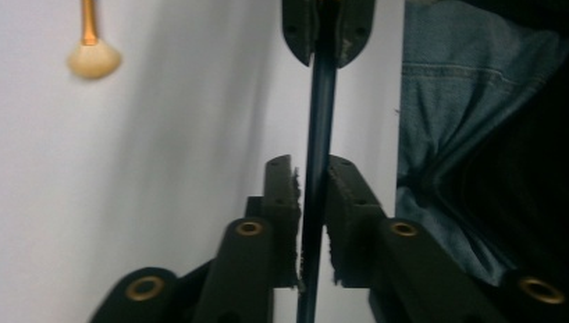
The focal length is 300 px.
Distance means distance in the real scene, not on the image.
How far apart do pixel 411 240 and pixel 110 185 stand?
0.17 m

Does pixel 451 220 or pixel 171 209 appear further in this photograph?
pixel 451 220

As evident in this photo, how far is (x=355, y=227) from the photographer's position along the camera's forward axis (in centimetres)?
7.1

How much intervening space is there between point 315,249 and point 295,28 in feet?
0.20

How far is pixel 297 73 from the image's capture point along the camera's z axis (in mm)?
190

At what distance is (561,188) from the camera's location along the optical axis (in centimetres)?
22.1

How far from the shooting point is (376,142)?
0.18 meters

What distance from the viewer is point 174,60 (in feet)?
0.63

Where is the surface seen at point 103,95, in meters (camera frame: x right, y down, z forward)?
(-0.113, -0.041, 0.186)

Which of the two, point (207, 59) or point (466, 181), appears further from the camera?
point (466, 181)

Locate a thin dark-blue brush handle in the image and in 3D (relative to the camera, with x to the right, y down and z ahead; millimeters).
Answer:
[317,134], at (9, -8, 85)

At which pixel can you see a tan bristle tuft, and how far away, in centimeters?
(93, 60), 18.2 centimeters

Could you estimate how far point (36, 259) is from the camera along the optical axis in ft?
0.55

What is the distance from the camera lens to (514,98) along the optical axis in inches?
10.50

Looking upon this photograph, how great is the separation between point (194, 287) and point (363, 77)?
16.5cm

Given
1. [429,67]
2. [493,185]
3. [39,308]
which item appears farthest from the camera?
[429,67]

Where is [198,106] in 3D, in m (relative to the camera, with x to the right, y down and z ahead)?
(-0.053, -0.034, 0.186)

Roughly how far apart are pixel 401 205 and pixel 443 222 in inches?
1.48

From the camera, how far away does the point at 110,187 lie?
0.18 meters
